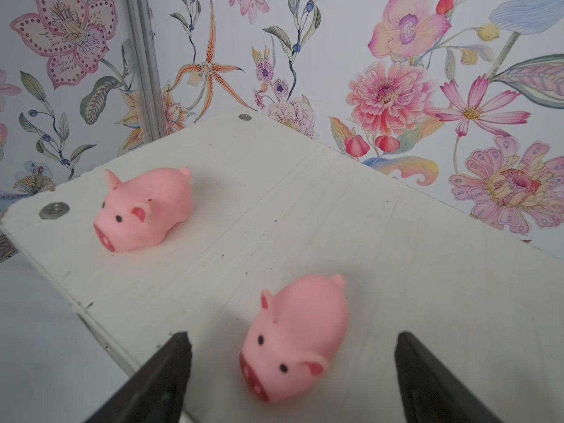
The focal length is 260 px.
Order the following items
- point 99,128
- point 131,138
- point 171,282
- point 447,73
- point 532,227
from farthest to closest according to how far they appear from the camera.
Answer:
point 131,138, point 99,128, point 532,227, point 447,73, point 171,282

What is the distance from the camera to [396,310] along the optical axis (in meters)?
0.134

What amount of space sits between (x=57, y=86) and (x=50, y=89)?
0.037ft

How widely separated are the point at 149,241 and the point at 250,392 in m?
0.079

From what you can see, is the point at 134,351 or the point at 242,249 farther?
the point at 242,249

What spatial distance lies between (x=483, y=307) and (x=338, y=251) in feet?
0.277

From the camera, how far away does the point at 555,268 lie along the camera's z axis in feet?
0.570

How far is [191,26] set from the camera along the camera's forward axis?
0.484 metres

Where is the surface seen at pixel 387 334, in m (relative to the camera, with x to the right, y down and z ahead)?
(0.051, 0.055, 0.125)

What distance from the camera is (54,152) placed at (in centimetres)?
52.3

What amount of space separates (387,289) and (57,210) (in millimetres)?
183

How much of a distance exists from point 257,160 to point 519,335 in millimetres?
188

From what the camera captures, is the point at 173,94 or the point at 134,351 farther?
the point at 173,94

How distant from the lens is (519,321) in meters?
0.141

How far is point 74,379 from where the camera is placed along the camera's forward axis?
1.267 ft

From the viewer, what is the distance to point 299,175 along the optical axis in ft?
0.655

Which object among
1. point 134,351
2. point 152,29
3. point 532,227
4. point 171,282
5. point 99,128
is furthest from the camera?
point 99,128

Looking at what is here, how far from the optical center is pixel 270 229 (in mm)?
158

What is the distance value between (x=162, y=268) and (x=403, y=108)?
38.9 cm

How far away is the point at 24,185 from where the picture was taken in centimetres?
51.0

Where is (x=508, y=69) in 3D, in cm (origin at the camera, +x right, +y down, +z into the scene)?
(27.7, -16.2, 29.8)

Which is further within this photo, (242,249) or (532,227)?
(532,227)

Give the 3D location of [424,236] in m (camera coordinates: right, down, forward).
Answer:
(0.097, 0.015, 0.175)
